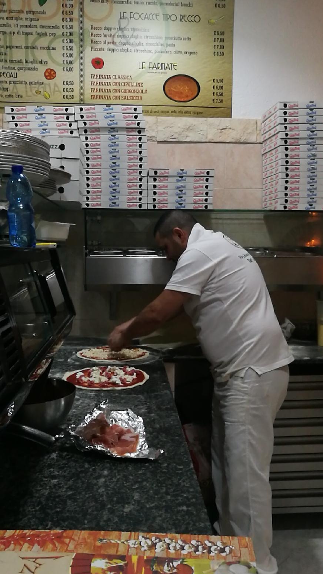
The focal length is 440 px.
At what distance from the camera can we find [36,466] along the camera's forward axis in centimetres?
115

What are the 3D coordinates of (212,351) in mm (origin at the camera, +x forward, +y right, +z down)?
(2096, 241, 306)

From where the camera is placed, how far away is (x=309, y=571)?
7.03 ft

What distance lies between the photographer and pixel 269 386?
2.01 metres

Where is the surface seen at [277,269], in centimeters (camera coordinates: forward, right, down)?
(266, 70, -11)

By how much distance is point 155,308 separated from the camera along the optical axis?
2.02m

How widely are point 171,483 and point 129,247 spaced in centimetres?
191

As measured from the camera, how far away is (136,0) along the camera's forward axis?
9.57 feet

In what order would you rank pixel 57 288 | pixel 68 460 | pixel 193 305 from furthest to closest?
1. pixel 193 305
2. pixel 57 288
3. pixel 68 460

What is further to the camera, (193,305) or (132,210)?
(132,210)

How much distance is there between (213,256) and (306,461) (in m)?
1.30

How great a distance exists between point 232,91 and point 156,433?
8.29ft

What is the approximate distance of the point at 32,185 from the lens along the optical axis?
192 cm

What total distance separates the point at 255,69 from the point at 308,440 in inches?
96.3

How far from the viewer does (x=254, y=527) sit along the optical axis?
1.94 metres

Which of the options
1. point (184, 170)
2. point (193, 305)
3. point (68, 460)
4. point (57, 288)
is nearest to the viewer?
point (68, 460)

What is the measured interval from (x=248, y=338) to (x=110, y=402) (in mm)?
710

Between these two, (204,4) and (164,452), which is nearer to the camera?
(164,452)

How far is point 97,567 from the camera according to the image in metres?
0.70

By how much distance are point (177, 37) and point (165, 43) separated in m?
0.10

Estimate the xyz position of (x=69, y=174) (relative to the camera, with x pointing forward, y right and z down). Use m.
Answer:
(2.28, -0.47, -0.58)

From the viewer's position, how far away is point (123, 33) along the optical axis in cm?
293

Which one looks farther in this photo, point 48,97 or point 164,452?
point 48,97
